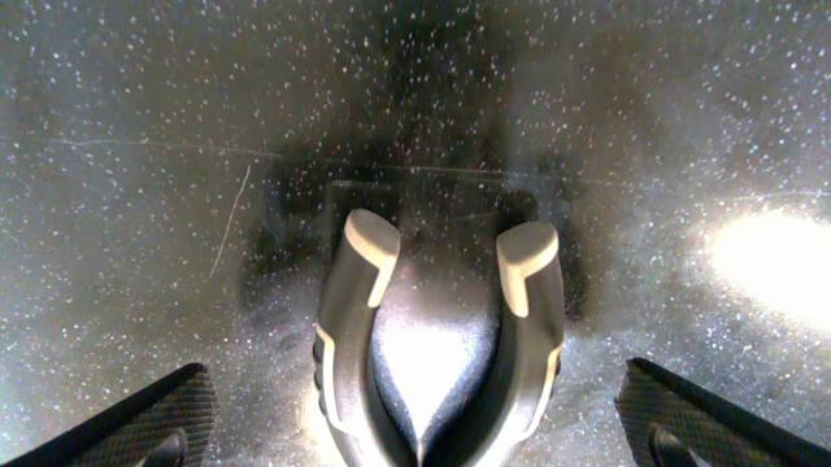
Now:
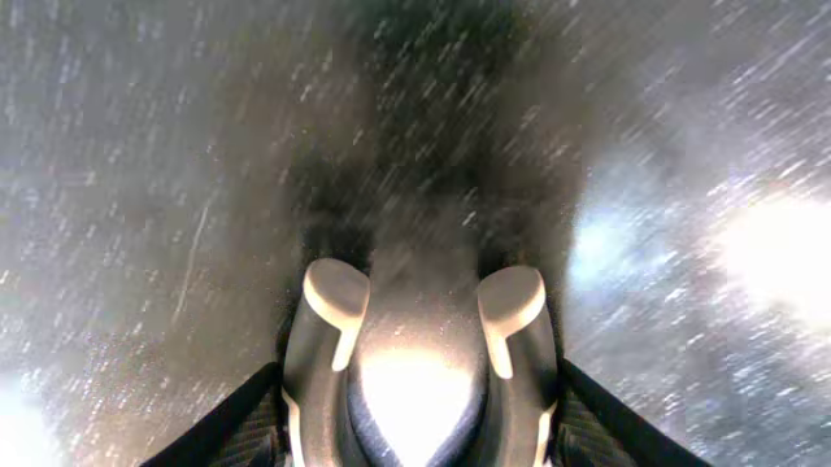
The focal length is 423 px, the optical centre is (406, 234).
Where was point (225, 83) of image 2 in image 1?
[276, 57]
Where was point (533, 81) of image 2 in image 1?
[541, 66]
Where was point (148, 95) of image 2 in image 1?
[207, 65]
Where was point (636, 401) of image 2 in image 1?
[623, 354]
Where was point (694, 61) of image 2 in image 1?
[674, 55]
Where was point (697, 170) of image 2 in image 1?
[675, 148]
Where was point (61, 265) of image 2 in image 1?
[110, 220]
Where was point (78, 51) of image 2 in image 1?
[147, 23]
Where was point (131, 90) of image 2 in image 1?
[192, 60]
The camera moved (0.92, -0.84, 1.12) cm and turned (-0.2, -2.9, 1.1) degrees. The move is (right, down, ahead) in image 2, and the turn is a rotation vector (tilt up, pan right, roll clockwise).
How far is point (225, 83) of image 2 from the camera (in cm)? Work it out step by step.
Same point in image 1: (276, 57)
Lens distortion: small
Without the rotation = (276, 57) rotated by (0.2, 2.9, -1.1) degrees = (296, 60)
Parallax in x = 296 - 225 = 71 px
Pixels from centre = 296 - 406 = -110 px
Depth = (focal length × move right - pixels from centre × move ahead) / parallax = (423 × 0.92 - (-110) × 1.12) / 71 = (389.16 - (-123.2)) / 71 = 512.36 / 71 = 7.2 cm
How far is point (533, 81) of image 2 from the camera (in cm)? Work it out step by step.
Same point in image 1: (541, 66)
Lens distortion: small
Without the rotation = (541, 66) rotated by (0.2, 2.9, -1.1) degrees = (562, 59)
Parallax in x = 562 - 533 = 29 px
Pixels from centre = 562 - 406 = 156 px
Depth = (focal length × move right - pixels from centre × move ahead) / parallax = (423 × 0.92 - 156 × 1.12) / 29 = (389.16 - 174.72) / 29 = 214.44 / 29 = 7.4 cm
